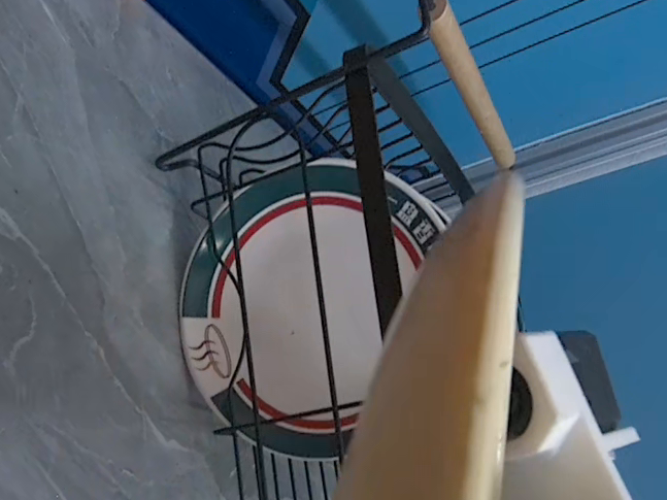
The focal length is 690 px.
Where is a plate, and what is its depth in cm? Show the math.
Pixel: (278, 386)
Edge pixels: (258, 180), (298, 457)
Apparent size = √((298 − 258)² + (457 − 180)²) = 280 px
Actual size ≈ 17.0 cm
Depth = focal length × actual size / apparent size = 690 × 17.0 / 280 = 41.9 cm
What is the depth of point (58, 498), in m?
0.33
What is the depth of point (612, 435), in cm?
20.3
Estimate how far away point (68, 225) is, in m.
0.37
